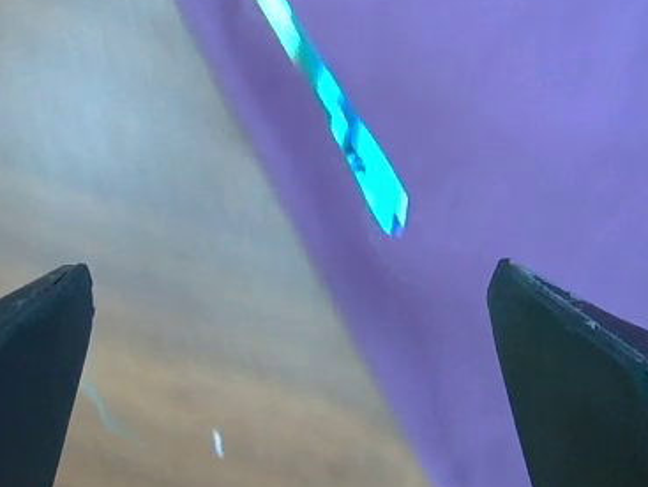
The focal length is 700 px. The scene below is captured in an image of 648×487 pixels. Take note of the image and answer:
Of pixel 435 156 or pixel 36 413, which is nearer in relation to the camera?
pixel 36 413

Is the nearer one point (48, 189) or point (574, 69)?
point (574, 69)

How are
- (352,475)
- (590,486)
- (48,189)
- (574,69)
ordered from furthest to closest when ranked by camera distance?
(352,475) > (48,189) > (574,69) > (590,486)

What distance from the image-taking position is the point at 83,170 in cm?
27.5

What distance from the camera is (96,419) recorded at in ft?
1.013

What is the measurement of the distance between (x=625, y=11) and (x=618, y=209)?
0.072 m

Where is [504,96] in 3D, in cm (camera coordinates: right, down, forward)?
(6.6, -5.4, 25.4)

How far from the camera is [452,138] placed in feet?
0.853

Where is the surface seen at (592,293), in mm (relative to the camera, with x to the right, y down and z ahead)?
(104, 19, 274)

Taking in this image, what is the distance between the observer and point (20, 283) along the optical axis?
0.292m

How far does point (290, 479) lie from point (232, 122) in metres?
0.158

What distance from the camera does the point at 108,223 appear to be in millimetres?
281

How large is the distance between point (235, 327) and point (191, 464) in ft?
0.231

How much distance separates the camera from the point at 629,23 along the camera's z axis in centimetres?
24.4

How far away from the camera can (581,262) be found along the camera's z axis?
27.1 cm

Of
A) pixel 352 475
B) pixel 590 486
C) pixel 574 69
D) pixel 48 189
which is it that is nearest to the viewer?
pixel 590 486

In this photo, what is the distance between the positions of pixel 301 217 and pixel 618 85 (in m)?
0.126

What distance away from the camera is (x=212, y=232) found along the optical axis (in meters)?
0.279

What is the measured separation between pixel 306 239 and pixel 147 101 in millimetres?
82

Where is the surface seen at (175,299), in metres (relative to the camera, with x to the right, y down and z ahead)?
(-0.062, 0.023, 0.289)

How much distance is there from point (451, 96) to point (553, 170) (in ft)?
0.156

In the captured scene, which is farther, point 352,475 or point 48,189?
point 352,475

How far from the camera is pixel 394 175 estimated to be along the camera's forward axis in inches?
10.46
